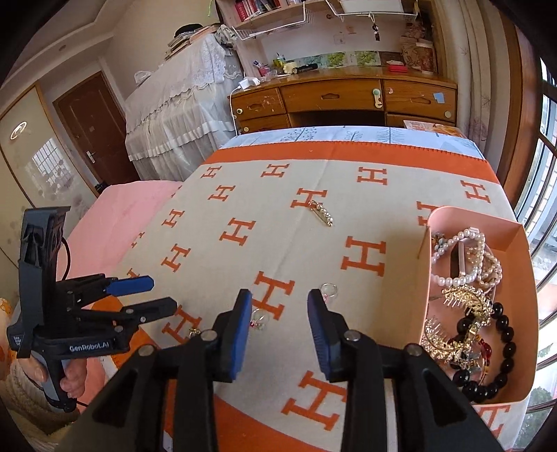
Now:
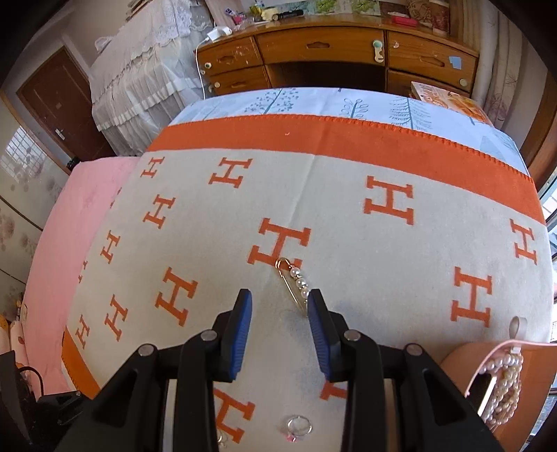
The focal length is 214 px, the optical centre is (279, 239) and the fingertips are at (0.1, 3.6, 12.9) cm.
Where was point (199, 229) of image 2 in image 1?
[255, 198]
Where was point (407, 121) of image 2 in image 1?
[387, 140]
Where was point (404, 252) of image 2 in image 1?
[381, 196]
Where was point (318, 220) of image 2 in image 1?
[331, 186]
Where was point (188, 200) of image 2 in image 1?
[244, 186]
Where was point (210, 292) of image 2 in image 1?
[265, 224]
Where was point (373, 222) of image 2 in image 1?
[362, 185]
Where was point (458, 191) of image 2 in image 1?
[418, 169]
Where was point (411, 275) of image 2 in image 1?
[387, 205]
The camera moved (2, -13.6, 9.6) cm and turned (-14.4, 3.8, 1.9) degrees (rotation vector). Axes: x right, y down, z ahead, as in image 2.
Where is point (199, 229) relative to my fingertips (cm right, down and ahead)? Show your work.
Same point in image 1: (255, 198)
Lens distortion: small
Corrected for the turn = (255, 198) rotated by (14.4, -3.8, -1.9) degrees = (235, 138)
Disparity in y = 138 - 229 = -91 px
Pixels from centre = 138 - 239 = -101 px
Depth = (focal length * move down - pixels from centre * move ahead) / disparity = (214 * (-13.6) - (-101) * 9.6) / (-91) = (-2910.4 - (-969.6)) / (-91) = -1940.8 / (-91) = 21.3 cm
Right of the camera ≈ -8.3 cm
Down from the camera ≈ -1.1 cm
From the fingertips = (right, down, depth) - fingertips = (-8.3, -1.1, 21.3) - (0.1, 3.6, 12.9) = (-8.4, -4.7, 8.4) cm
Between the fingers? no
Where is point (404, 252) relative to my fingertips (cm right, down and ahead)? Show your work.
Same point in image 1: (381, 196)
Lens distortion: too large to triangulate
Depth ≈ 14.6 cm
Right of the camera ≈ 9.8 cm
Down from the camera ≈ 1.0 cm
From the fingertips = (right, down, depth) - fingertips = (9.8, 1.0, 14.6) - (0.1, 3.6, 12.9) = (9.7, -2.6, 1.7) cm
Between the fingers? no
